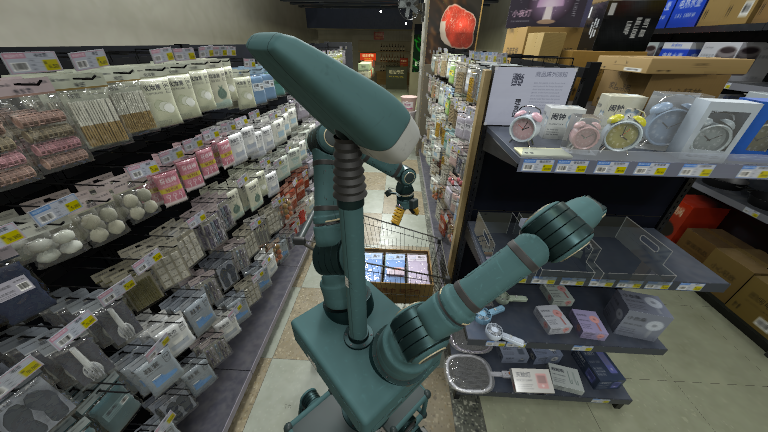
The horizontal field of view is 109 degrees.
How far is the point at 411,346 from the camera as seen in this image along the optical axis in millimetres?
595

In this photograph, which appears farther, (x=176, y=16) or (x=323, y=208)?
(x=176, y=16)

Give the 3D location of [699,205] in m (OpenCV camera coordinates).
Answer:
(2.632, -0.088, 2.298)

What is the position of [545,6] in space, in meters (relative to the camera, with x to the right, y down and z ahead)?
(1.040, -1.349, 1.774)

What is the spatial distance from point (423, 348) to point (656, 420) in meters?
1.82

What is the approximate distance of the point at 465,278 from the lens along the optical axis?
0.57 meters

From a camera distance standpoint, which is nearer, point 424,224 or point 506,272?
point 506,272

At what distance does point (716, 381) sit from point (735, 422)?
239 mm

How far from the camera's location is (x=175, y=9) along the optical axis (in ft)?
14.80

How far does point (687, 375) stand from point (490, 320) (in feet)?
4.66

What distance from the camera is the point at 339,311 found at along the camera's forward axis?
852 mm

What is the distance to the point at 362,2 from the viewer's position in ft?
28.04

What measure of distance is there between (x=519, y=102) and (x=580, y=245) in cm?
80.6

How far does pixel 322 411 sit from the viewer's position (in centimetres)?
105.0

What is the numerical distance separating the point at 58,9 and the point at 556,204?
5.06 m

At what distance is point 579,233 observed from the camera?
47.8 cm

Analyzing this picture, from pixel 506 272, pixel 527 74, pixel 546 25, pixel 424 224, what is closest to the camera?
pixel 506 272

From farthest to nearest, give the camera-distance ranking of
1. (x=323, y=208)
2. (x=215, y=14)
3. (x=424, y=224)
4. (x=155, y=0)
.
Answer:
(x=215, y=14), (x=155, y=0), (x=424, y=224), (x=323, y=208)

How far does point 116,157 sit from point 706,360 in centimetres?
338.2

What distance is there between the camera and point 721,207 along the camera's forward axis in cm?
227.4

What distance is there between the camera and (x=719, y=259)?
2018 mm

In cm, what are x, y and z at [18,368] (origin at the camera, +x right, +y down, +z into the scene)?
(-79.5, 33.2, 60.0)

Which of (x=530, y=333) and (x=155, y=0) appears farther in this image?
(x=155, y=0)
